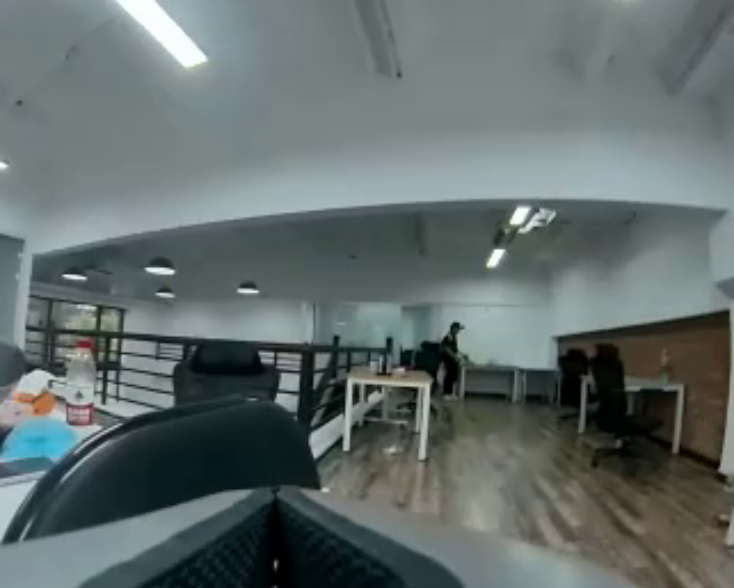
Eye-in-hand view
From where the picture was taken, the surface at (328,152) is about 3.08 meters away.
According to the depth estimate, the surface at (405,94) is 3.01 meters from the camera.
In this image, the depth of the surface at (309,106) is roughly 3.19 meters.
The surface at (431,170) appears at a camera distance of 2.86 meters.
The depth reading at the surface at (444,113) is 2.92 meters.
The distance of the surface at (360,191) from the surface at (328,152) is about 0.52 meters.
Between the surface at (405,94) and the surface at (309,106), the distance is 0.91 meters.
